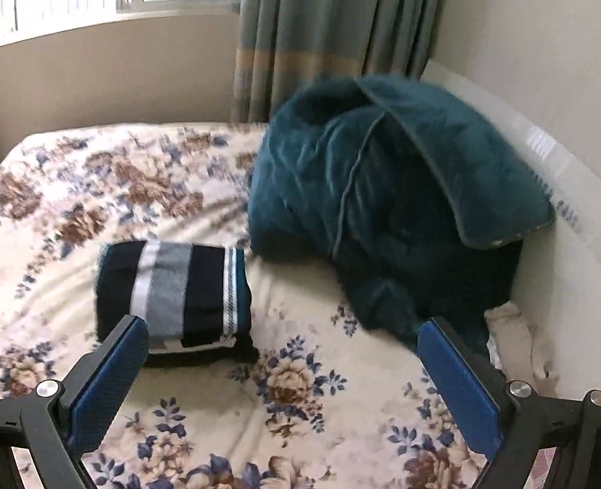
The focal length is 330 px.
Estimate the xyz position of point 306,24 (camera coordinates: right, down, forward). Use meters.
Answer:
(0.034, -0.991, 1.244)

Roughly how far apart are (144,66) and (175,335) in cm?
128.9

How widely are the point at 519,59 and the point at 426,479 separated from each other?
128.2cm

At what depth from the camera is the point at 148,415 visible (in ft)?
1.80

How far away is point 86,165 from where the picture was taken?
100.7 cm

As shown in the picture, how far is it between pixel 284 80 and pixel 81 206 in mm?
1047

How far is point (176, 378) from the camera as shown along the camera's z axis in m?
0.62

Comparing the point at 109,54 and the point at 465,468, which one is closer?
the point at 465,468

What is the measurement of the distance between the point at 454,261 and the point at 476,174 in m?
0.24

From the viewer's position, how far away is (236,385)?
64.2 centimetres

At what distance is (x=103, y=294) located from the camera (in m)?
0.55

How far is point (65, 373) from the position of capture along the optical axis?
546 millimetres

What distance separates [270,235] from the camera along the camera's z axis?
0.89m

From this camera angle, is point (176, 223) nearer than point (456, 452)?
No

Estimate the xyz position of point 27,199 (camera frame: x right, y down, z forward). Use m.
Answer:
(-0.948, -0.139, 0.838)

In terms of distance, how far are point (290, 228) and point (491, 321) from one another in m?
0.64

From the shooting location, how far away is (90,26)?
3.304 feet

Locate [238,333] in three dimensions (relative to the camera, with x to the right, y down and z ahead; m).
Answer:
(-0.120, 0.174, 0.615)

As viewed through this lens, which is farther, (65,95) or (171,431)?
(65,95)

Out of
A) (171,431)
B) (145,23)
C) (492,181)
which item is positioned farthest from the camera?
(145,23)

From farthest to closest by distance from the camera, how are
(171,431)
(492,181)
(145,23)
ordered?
(145,23), (492,181), (171,431)

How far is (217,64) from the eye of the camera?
1.32m

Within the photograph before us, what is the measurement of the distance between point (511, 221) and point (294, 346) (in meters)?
0.64
